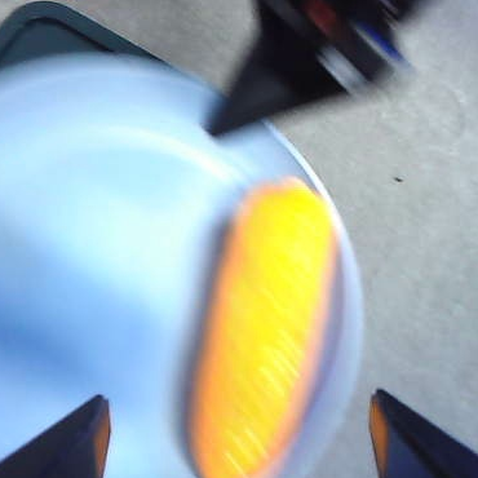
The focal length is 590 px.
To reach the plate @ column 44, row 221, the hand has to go left.
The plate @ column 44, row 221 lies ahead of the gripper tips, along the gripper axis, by 13.9 cm.
